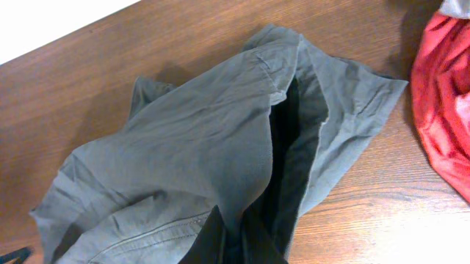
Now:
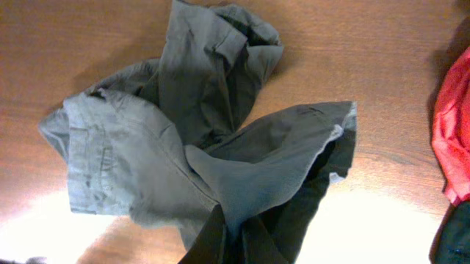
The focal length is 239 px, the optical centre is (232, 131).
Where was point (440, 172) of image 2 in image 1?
[460, 199]
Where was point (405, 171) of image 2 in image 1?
[413, 209]
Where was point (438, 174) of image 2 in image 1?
[460, 202]
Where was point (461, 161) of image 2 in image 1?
out of view
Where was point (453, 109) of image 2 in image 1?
[435, 120]
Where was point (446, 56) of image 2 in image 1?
[402, 60]
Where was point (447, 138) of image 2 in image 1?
[447, 155]
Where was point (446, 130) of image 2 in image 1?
[440, 146]
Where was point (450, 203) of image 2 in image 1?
out of view
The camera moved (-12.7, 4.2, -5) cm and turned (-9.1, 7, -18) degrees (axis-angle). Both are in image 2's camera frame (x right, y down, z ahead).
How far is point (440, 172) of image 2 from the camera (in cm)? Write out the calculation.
In image 1: (460, 199)
Lens distortion: small
Without the rotation = (460, 199) rotated by (9.1, -7, 18) degrees = (380, 209)
Parallax in x = 380 − 440 = -60 px
Pixels from centre = 380 − 232 = 148 px
Depth = (focal length × move right − pixels from centre × move ahead) ÷ parallax = (239 × (-12.7) − 148 × (-5)) ÷ (-60) = (-3035.3 − (-740)) ÷ (-60) = -2295.3 ÷ (-60) = 38.3 cm
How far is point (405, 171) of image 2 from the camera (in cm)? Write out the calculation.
In image 1: (413, 209)
Lens distortion: small
Without the rotation = (413, 209) rotated by (9.1, -7, 18) degrees = (341, 206)
Parallax in x = 341 − 405 = -64 px
Pixels from centre = 341 − 232 = 109 px
Depth = (focal length × move right − pixels from centre × move ahead) ÷ parallax = (239 × (-12.7) − 109 × (-5)) ÷ (-64) = (-3035.3 − (-545)) ÷ (-64) = -2490.3 ÷ (-64) = 38.9 cm
